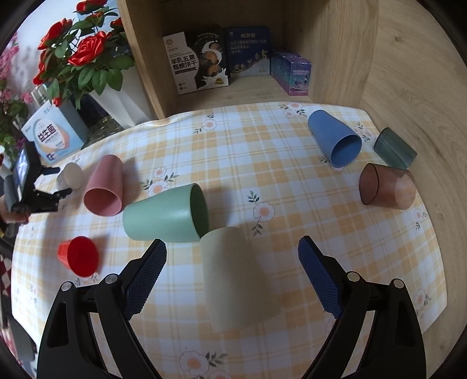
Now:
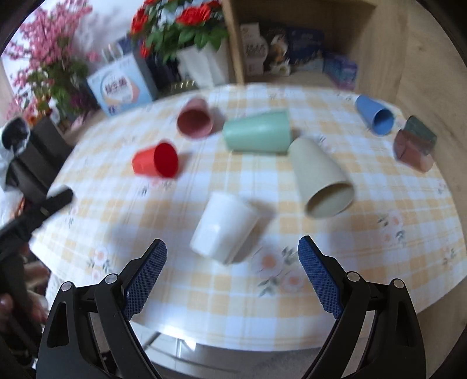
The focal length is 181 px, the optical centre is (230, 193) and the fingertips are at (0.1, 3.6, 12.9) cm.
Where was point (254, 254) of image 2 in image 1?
[179, 357]
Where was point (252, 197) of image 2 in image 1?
[168, 303]
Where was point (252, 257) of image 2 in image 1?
[178, 359]
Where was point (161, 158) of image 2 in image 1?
[75, 257]
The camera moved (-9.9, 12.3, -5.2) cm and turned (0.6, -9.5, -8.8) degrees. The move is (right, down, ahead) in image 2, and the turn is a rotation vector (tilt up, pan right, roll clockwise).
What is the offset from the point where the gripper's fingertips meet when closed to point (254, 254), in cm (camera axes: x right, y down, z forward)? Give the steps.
Match in image 1: (179, 357)
Lens distortion: too large to triangulate
Depth by eye ≈ 21.0 cm
Right of the camera ≈ 2.9 cm
Down from the camera ≈ 7.3 cm
From the fingertips = (right, down, depth) - fingertips = (2.9, 7.3, 21.0) - (0.1, 3.6, 12.9) = (2.8, 3.7, 8.1) cm
Between the fingers? no
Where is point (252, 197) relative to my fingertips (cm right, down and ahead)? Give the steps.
Match in image 1: (168, 303)
Lens distortion: too large to triangulate
Depth by eye ≈ 25.7 cm
Right of the camera = (x - centre x) · depth / focal length = (252 - 230) · 25.7 / 181 = 3.1 cm
Down from the camera = (y - centre y) · depth / focal length = (197 - 193) · 25.7 / 181 = 0.6 cm
From the fingertips = (right, down, depth) - fingertips = (3.1, 0.6, 25.7) - (0.1, 3.6, 12.9) = (3.0, -3.0, 12.8) cm
Between the fingers? no
